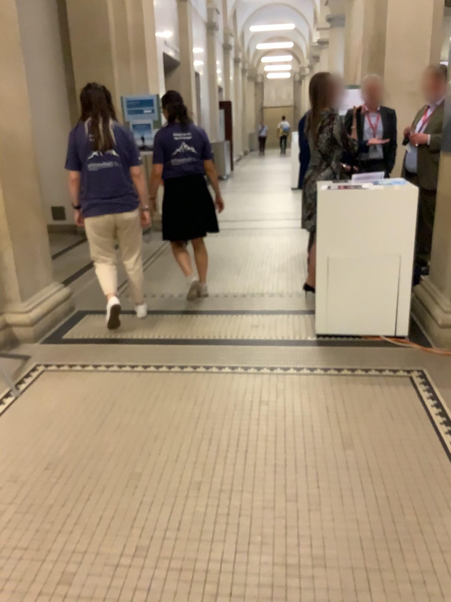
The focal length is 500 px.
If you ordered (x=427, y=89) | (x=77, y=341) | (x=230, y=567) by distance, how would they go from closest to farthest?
(x=230, y=567) < (x=77, y=341) < (x=427, y=89)

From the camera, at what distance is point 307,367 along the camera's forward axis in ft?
9.97

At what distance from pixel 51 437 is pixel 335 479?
135cm

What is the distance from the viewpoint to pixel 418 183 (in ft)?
14.8

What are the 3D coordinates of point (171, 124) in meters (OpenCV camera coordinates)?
(-0.42, -1.34, 3.97)

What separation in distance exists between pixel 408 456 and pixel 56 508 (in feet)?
4.86

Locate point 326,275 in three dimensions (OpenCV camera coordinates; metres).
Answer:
(0.68, -0.13, 3.35)

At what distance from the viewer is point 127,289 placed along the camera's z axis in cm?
399

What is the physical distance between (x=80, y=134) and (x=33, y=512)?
2.41 meters

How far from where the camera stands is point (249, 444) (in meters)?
2.31

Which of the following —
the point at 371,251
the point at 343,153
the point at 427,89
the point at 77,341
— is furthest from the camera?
the point at 427,89

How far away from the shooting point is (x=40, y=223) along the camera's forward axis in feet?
12.5

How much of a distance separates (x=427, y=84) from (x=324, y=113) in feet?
4.00

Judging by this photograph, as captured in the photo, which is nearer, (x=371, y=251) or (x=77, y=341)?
(x=371, y=251)

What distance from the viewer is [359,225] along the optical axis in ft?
10.6

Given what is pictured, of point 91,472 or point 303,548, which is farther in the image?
point 91,472

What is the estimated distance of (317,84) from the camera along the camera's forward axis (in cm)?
383

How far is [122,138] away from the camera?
3498 mm

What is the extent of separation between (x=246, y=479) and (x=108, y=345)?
1671mm

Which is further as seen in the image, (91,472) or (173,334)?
(173,334)

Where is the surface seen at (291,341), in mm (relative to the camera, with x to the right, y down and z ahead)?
(450, 314, 3391)

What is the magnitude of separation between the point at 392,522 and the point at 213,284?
9.87 feet

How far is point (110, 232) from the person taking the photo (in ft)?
12.0
